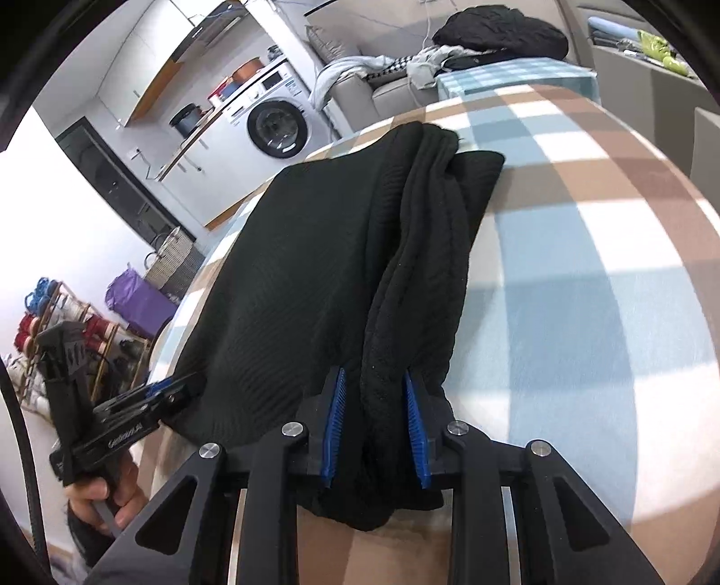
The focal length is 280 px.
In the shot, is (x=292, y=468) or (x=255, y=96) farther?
(x=255, y=96)

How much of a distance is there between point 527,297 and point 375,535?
6.15 inches

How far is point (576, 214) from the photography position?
5.92 inches

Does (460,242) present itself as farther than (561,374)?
Yes

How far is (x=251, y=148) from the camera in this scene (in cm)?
175.8

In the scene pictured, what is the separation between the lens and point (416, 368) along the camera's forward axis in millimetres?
121

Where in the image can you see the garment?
[315, 269]

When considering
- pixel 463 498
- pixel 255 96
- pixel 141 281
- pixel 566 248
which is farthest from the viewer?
pixel 255 96

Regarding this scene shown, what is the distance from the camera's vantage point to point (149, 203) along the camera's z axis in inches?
71.88

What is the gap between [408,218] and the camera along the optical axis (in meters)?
0.163

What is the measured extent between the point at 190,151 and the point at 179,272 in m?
1.341

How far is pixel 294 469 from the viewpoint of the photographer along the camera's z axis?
6.2cm

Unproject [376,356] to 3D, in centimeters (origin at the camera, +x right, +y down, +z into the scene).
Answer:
(0.2, 2.1, 12.4)

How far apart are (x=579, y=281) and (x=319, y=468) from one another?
0.162m

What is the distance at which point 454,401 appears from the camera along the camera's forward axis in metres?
0.132

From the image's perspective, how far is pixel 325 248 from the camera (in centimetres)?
21.8

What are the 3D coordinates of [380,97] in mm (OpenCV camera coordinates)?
(51, -1266, 1287)

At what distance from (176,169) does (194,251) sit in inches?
52.90
